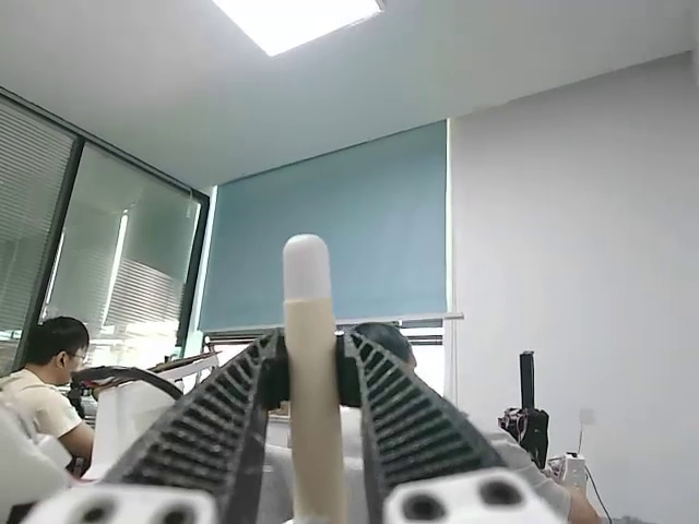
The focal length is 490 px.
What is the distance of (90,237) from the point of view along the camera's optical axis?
8.601ft

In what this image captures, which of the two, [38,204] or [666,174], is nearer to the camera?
[666,174]

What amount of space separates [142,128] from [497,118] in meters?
1.732

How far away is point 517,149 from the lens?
6.813 ft

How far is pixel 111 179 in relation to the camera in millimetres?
2752

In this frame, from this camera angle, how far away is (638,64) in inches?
74.60

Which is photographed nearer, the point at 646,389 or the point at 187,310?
the point at 646,389

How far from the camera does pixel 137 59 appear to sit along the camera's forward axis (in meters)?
2.075

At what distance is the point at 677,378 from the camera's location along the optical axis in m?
1.525

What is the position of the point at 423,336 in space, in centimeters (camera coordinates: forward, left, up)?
(211.2, -34.0, -33.8)

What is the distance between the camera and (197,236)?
10.257 ft

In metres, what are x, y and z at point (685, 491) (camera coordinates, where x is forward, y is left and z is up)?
(1.427, -0.992, -0.681)

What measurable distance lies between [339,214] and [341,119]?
485mm

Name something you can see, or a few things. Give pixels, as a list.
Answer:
- pen [311,340]

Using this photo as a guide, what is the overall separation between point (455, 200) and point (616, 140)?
25.40 inches

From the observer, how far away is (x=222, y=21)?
73.11 inches

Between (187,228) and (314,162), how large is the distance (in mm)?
931
